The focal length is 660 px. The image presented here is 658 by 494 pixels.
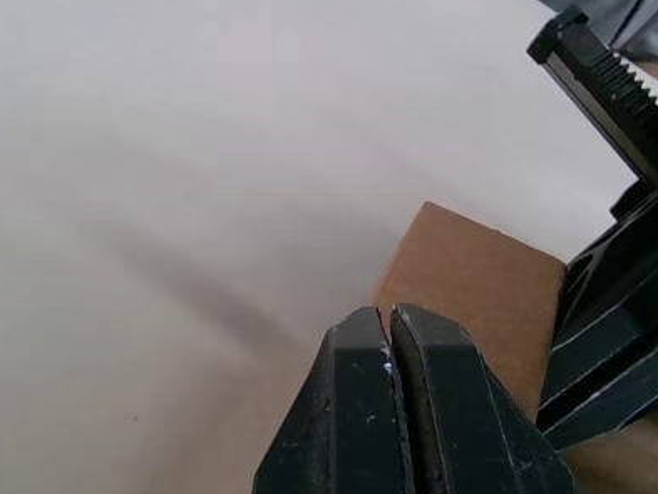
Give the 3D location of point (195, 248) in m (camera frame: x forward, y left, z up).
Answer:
(0.192, 0.039, -0.001)

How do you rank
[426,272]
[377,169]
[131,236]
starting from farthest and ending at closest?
1. [377,169]
2. [131,236]
3. [426,272]

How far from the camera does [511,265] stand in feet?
0.41

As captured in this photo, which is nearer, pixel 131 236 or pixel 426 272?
pixel 426 272

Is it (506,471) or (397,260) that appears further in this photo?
(397,260)

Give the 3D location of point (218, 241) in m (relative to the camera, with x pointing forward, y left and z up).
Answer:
(0.197, 0.033, 0.001)

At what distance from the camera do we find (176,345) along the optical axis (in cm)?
16.5

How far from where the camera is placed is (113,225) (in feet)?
0.61

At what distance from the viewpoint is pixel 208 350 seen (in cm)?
16.8

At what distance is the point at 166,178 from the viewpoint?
0.21 meters

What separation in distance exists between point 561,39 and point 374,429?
0.12 meters

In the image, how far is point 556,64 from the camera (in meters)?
0.16

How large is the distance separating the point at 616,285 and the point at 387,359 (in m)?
0.06

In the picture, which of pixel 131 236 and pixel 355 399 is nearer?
pixel 355 399

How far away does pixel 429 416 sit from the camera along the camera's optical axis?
6.5 centimetres

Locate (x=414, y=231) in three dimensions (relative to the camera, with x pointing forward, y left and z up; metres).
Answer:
(0.131, -0.017, 0.003)

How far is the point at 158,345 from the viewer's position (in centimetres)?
16.3

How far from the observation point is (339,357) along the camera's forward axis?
73 mm

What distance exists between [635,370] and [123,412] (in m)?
0.10

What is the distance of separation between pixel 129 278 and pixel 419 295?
0.09 metres

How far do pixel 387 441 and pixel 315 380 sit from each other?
0.044ft

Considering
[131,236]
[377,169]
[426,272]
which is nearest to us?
[426,272]
